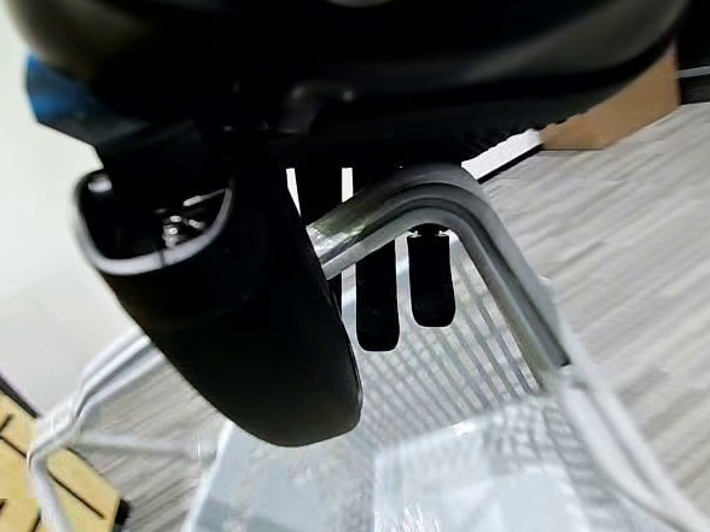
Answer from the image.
Looking through the camera, pixel (414,498) is about 36 centimetres away.
Measured from the camera, the farther of pixel (239,504) and pixel (669,188) is pixel (669,188).
The distance separating pixel (319,228) and pixel (669,188) is roughly 178 centimetres.
Pixel (347,354) is at a depth of 8 centimetres.
When pixel (321,258) and pixel (430,471) are compared by camera distance, the farther is pixel (430,471).
A string stretched from pixel (347,354) to pixel (321,258) would measure 3 centimetres.
